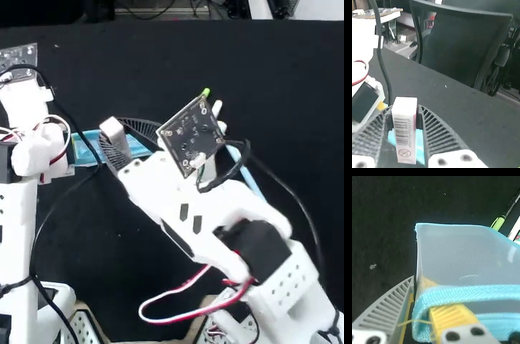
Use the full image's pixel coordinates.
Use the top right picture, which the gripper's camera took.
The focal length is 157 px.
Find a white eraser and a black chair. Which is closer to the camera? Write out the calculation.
White eraser: at (405, 131), depth ≈ 12.5 cm
Black chair: at (462, 38), depth ≈ 61.9 cm
Compare the depths: 12.5 < 61.9
Closer: white eraser
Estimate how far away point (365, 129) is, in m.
0.10
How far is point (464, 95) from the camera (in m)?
0.47
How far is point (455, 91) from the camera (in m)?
0.48
